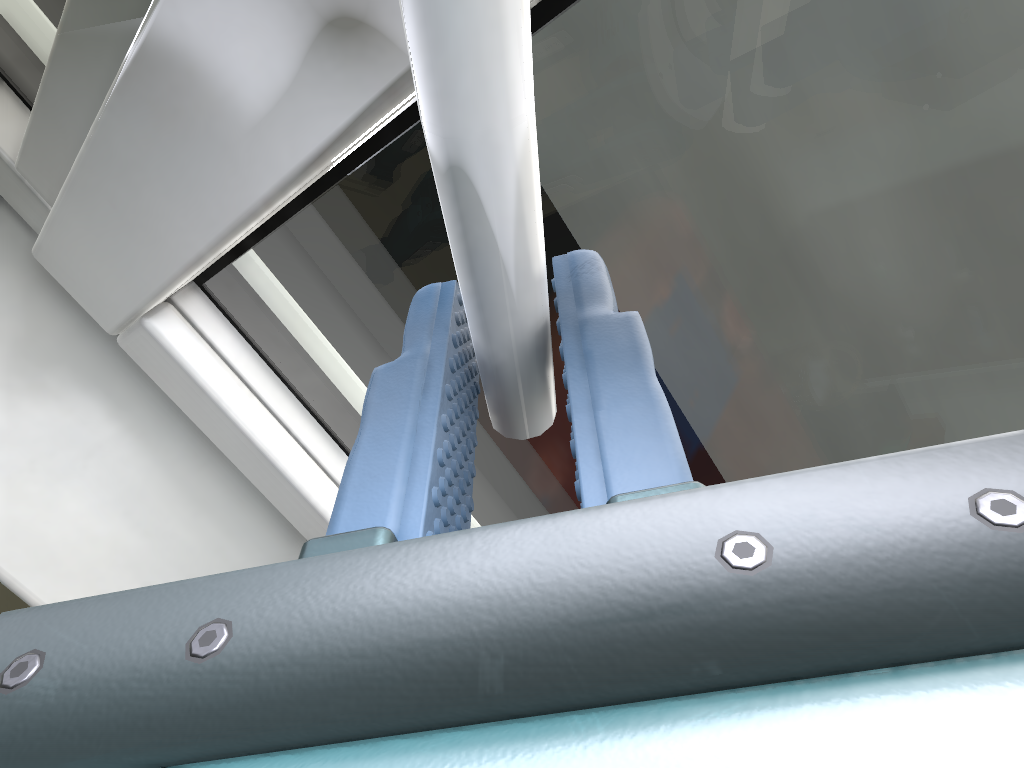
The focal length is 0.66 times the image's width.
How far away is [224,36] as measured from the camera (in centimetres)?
18.2

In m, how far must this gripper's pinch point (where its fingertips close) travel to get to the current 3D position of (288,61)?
0.091

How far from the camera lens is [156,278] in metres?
0.307

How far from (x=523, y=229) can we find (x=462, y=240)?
0.010 metres

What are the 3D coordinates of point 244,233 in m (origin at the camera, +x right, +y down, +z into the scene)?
(-0.105, -0.059, 0.268)

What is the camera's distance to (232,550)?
46.2cm

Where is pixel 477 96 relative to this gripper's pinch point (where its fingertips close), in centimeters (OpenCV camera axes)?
(-0.5, -2.1, -6.0)

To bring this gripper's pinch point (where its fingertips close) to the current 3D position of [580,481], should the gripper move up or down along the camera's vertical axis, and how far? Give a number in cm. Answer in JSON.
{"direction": "down", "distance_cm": 3.0}

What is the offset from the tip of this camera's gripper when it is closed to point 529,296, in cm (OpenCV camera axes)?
(0.2, 0.2, -3.3)

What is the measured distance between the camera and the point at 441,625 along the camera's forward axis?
2.36 inches

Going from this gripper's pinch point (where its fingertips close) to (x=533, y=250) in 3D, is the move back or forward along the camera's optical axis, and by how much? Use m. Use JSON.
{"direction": "back", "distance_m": 0.038}

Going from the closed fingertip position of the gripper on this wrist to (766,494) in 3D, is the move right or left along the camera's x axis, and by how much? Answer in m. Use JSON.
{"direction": "right", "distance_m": 0.023}

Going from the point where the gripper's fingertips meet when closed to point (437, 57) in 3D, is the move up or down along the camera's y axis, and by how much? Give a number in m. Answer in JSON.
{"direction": "up", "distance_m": 0.025}

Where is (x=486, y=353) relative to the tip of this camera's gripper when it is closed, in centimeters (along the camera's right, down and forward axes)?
(-0.5, 1.2, -2.3)

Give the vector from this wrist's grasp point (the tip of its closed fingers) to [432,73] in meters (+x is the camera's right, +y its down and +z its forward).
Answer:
(-0.011, -0.024, -0.061)

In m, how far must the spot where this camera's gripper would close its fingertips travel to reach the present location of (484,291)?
0.035

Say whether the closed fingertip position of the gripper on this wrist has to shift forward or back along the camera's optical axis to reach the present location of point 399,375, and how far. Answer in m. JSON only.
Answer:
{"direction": "back", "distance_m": 0.032}

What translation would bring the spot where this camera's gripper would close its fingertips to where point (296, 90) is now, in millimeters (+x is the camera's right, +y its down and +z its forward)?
(-58, -61, 29)

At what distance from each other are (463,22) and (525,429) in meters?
0.081
